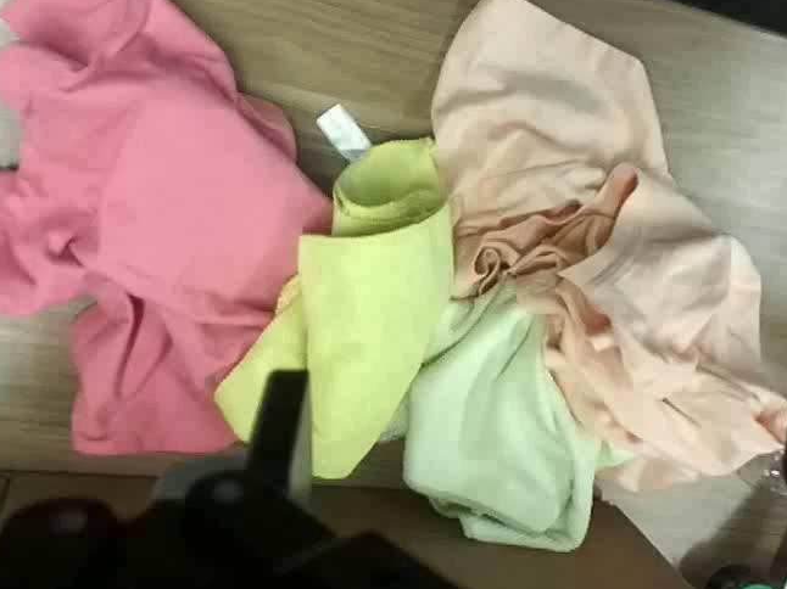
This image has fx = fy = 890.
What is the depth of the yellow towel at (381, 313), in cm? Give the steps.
Real span ≈ 8.7 cm
Opposite edges: (297, 267), (429, 340)
Span in pixels = √((429 - 297)² + (340 - 267)²) = 151 px
Distance = focal length · real span / span in pixels = 890 · 8.7 / 151 = 51.3 cm
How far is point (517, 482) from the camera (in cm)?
56.9
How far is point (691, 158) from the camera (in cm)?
59.1
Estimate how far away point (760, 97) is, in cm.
58.9
